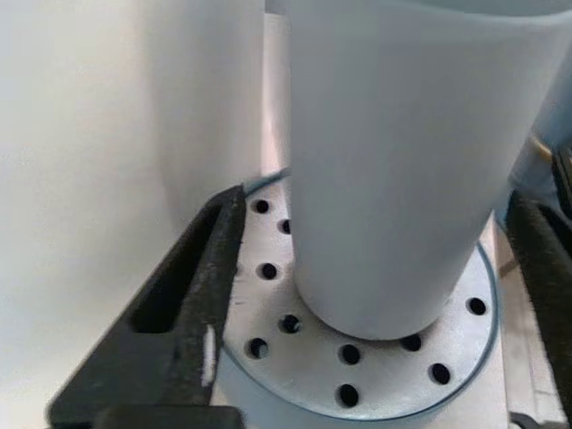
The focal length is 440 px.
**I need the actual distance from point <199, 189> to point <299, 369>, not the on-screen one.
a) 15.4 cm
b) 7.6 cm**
b) 7.6 cm

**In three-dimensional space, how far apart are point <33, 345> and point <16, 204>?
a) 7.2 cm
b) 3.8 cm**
a) 7.2 cm

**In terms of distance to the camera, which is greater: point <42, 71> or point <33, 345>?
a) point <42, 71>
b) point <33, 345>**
b) point <33, 345>

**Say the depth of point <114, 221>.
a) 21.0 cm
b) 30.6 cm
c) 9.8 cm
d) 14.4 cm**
d) 14.4 cm

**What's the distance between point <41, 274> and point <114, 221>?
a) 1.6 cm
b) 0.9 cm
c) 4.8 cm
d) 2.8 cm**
d) 2.8 cm

